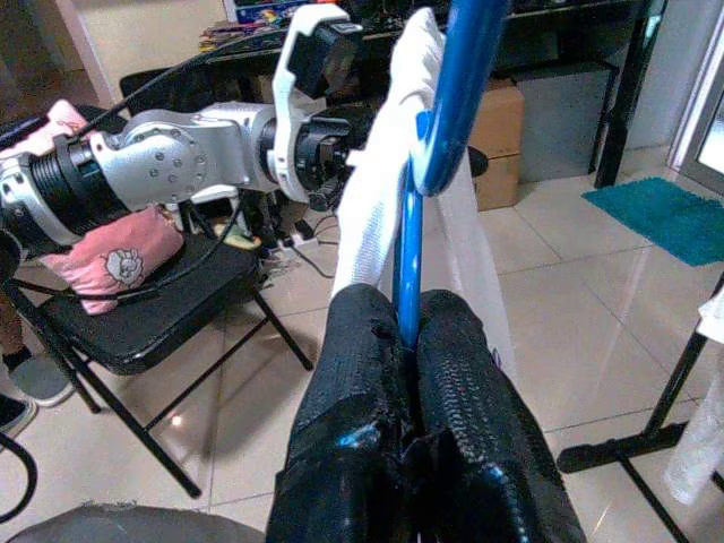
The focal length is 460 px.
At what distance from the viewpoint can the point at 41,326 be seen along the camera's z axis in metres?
0.903

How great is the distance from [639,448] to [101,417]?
1.281 metres

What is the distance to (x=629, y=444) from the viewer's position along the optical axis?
91.1 centimetres

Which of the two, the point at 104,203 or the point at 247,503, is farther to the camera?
the point at 247,503

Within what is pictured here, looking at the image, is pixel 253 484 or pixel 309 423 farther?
pixel 253 484

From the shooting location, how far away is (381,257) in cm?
10.6

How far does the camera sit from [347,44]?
0.914 ft

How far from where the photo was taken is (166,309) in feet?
2.953

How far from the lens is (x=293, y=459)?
0.062 metres

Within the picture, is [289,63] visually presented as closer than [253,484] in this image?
Yes

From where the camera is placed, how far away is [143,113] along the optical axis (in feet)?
1.017

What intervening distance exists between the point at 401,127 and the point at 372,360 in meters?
0.083

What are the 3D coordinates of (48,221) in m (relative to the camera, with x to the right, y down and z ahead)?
(-0.202, -0.031, 0.295)

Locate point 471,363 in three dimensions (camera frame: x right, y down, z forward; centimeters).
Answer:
(1.7, 1.5, 6.9)

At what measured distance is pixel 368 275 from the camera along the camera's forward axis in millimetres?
106

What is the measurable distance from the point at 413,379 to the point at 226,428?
115.6cm

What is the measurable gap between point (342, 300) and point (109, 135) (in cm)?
28.3

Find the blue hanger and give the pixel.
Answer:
(434, 147)
